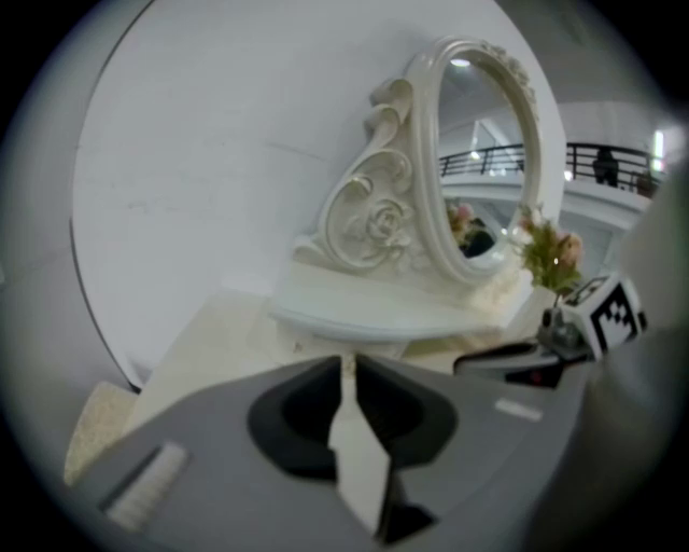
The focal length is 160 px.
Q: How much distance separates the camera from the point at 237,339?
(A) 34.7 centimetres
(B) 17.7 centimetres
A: (B)
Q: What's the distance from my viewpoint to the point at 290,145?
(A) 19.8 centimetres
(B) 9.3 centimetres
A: (A)
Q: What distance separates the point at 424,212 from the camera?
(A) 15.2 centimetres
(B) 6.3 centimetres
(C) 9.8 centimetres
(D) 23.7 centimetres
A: (D)
